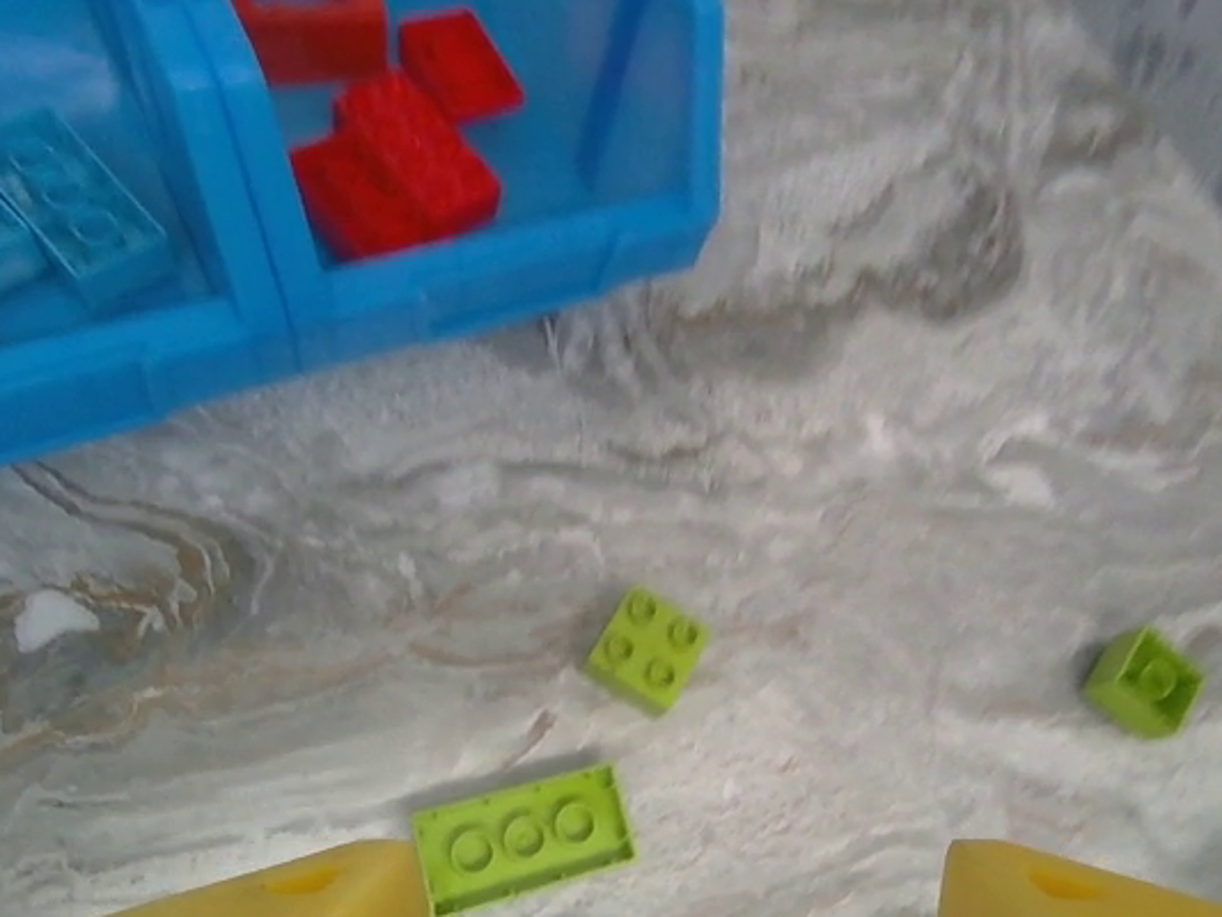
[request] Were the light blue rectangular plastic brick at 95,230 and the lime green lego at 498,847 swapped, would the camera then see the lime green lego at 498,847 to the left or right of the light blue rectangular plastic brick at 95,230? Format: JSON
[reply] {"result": "left"}
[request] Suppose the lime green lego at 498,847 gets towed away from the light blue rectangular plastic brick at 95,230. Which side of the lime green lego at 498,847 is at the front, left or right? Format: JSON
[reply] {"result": "right"}
